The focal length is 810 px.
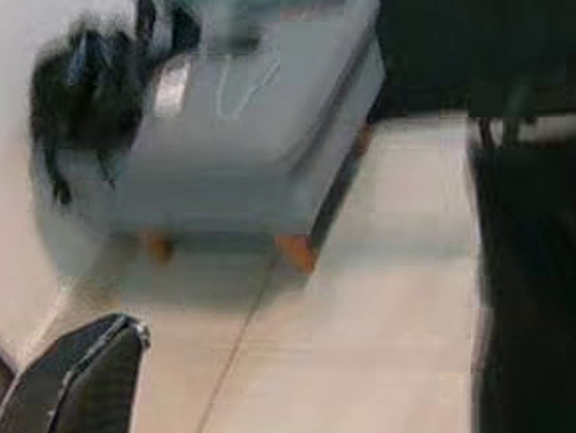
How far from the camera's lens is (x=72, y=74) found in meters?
1.146

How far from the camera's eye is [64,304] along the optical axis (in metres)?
1.304

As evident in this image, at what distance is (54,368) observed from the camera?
0.090 m

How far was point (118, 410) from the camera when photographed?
9.6 cm
